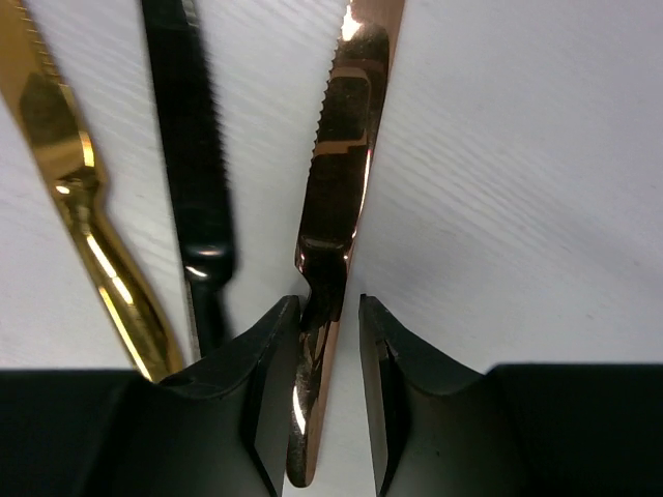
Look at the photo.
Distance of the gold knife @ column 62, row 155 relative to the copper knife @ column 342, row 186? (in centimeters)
8.7 cm

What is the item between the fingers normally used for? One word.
Cutting

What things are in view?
A gold knife, a black knife, a copper knife and the gripper's dark fingers are in view on a pale surface.

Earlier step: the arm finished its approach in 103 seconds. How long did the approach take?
The approach took 103 seconds.

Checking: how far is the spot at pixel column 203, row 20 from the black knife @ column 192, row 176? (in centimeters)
4.5 cm

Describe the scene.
Three shiny knives, one gold, one black and one copper, lie on a pale surface. The dark gripper fingers at the bottom of the view are on either side of the copper knife's handle.

